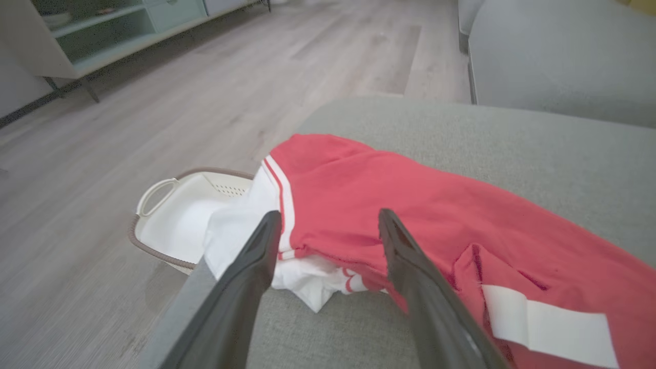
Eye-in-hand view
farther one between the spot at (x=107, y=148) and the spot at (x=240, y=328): The spot at (x=107, y=148)
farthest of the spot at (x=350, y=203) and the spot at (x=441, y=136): The spot at (x=441, y=136)
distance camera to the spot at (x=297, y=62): 146.1 cm
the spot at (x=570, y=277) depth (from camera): 14.3 cm
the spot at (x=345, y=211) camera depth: 18.9 cm
